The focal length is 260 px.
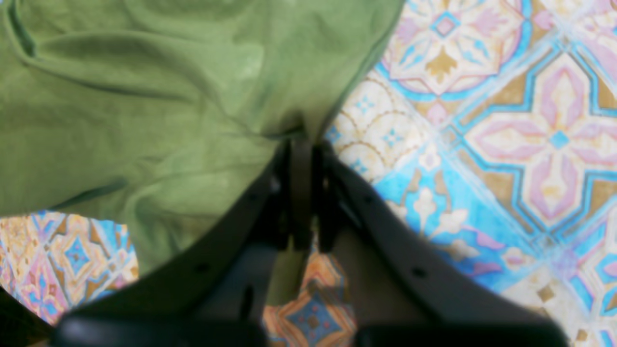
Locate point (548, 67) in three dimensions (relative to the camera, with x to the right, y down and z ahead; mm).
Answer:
(127, -56, 138)

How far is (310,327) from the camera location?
18.4cm

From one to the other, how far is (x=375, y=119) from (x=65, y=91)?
0.773ft

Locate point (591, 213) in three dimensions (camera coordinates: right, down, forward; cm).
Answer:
(14.7, 2.0, 13.5)

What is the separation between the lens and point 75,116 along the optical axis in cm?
20.4

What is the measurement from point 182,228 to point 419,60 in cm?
19.0

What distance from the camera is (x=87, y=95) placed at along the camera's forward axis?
199mm

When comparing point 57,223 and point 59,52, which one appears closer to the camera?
point 59,52

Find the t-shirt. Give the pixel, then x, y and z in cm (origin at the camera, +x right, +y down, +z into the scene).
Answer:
(144, 111), at (-12.0, -4.6, 19.2)

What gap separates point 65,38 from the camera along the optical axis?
7.71 inches

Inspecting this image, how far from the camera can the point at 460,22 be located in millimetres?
150

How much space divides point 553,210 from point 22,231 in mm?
459

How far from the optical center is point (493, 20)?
14.5 centimetres

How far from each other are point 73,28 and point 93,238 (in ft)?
0.589

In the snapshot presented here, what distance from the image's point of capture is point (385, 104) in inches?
6.44

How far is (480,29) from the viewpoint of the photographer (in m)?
0.147

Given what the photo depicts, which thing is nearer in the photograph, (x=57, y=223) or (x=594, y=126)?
(x=594, y=126)

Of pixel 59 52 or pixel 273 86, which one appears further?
pixel 59 52
